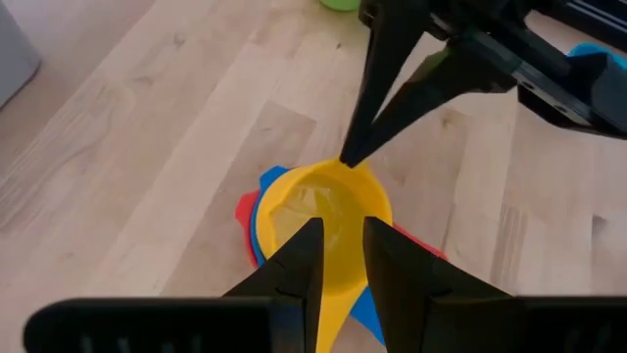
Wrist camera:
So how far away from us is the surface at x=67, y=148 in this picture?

Approx. 9.4 in.

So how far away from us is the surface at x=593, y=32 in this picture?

Approx. 15.9 in.

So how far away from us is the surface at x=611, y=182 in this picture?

Approx. 12.8 in.

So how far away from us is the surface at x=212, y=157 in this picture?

Approx. 10.1 in.

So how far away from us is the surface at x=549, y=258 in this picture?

Approx. 11.0 in.

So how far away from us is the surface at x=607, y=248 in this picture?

Approx. 11.6 in.

